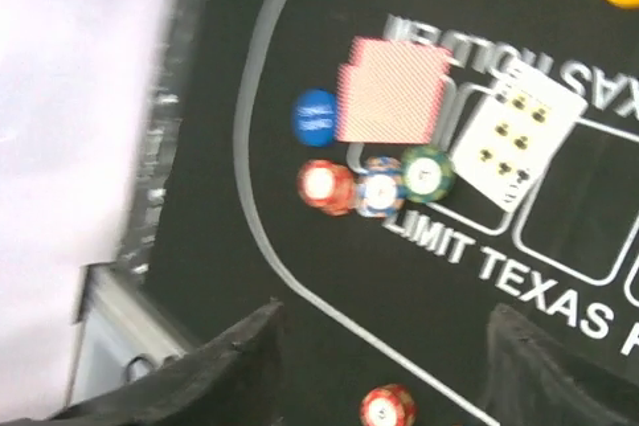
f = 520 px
Q: From the camera's angle, does the face-down card at 393,90 head right if it's pushed at the face-up card at 516,136?
A: yes
Q: Tap the face-up card at 516,136 on its side farthest from the face-down card at 393,90. Does it scoot right or left as the camera sees it?
A: left
